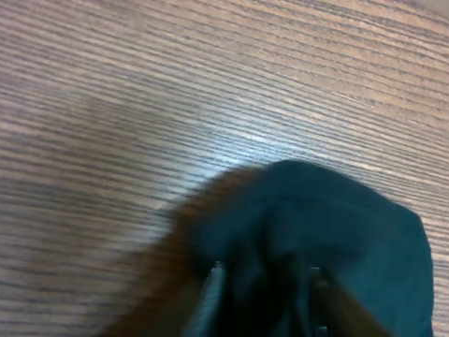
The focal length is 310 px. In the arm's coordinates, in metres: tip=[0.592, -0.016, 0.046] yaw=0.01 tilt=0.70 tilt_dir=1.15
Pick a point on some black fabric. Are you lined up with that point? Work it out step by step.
Black fabric: pixel (307, 219)
Spot straight below the gripper: (237, 262)
Offset right in the image ~ 0.034 m
Offset up in the image ~ 0.019 m
Image right, in the arm's axes = (cos(yaw), sin(yaw)) = (cos(0.01), sin(0.01)) = (1.000, 0.010)
Image up, in the arm's axes = (-sin(yaw), cos(yaw)) = (-0.010, 1.000)
Move = offset right * image right + offset up * image up = 0.034 * (1.000, 0.010) + 0.019 * (-0.010, 1.000) = (0.034, 0.019) m
New position = tip + move = (0.592, -0.016) + (0.034, 0.019) = (0.626, 0.003) m
Length of the move = sqrt(0.034**2 + 0.019**2) = 0.039 m
Lined up (within 0.02 m)? 0.039 >= 0.02, so no
